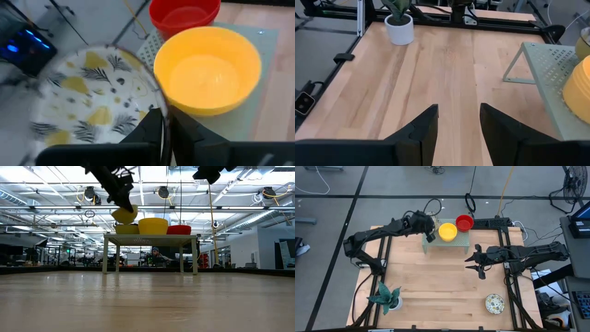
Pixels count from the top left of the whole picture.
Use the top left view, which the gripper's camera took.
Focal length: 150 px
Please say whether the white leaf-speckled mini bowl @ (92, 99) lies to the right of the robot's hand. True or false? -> False.
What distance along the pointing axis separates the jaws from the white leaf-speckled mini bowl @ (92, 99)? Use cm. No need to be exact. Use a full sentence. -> Counting only the direction the gripper points, the white leaf-speckled mini bowl @ (92, 99) is ahead of the jaw tips by 6 cm.
